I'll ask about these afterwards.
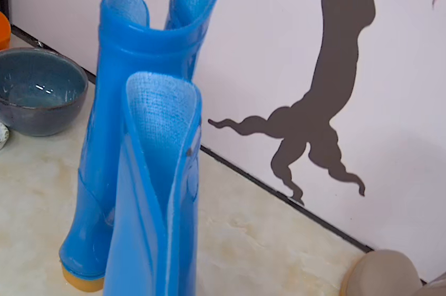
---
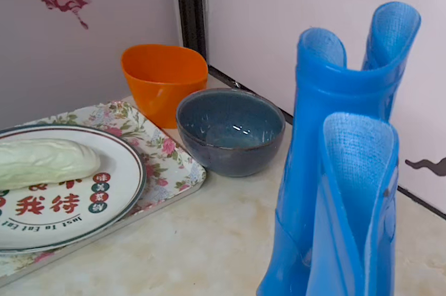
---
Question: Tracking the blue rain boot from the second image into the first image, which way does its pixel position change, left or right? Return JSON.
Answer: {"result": "left"}

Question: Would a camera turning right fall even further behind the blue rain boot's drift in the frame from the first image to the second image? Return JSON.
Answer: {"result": "no"}

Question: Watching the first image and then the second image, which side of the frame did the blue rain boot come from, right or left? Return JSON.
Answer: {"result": "left"}

